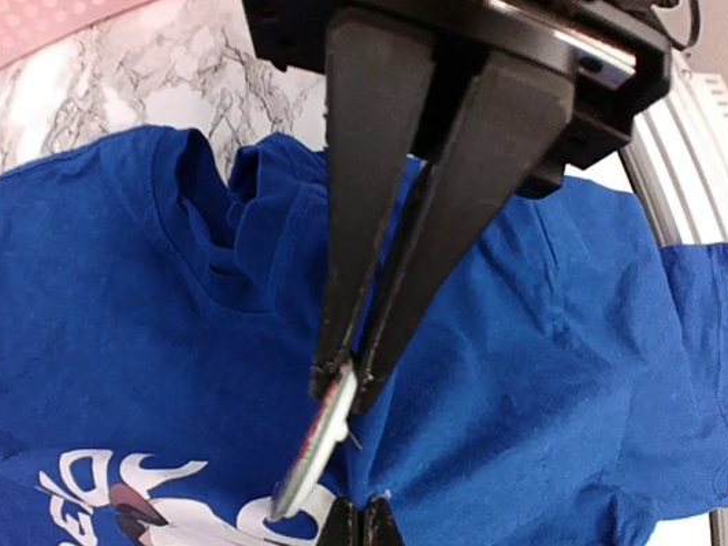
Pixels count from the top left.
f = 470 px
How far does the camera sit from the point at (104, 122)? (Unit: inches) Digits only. 9.3
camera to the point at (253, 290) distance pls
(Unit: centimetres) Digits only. 19.7
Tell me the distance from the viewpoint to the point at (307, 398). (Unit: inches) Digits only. 7.3
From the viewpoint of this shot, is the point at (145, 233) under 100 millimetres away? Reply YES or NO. NO.
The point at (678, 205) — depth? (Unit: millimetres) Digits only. 255
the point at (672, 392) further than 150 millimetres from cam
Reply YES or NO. YES.
